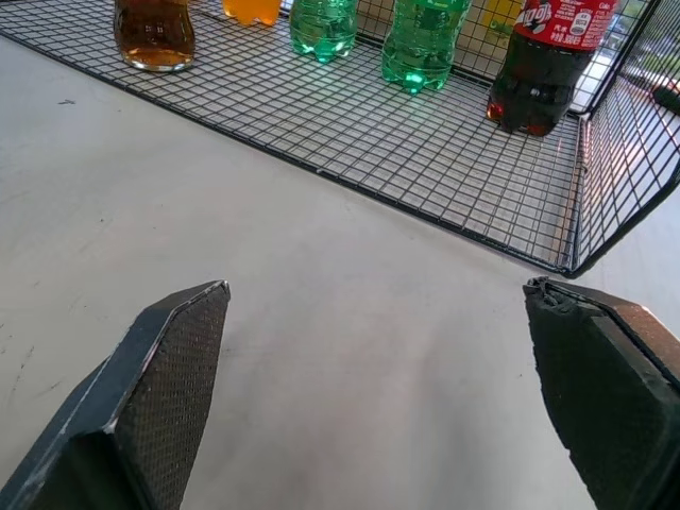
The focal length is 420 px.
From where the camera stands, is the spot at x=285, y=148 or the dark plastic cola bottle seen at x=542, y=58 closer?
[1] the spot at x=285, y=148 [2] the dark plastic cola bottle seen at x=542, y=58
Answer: 1
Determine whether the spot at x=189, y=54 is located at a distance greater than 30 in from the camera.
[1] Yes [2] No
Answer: 2
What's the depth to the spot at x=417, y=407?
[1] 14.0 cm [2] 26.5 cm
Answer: 1
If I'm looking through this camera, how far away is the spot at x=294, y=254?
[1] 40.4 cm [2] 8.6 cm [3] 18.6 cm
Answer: 3
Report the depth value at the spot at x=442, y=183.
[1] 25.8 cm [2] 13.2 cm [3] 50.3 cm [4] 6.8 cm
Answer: 1
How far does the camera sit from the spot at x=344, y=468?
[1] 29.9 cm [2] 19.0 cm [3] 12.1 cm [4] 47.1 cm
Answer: 3
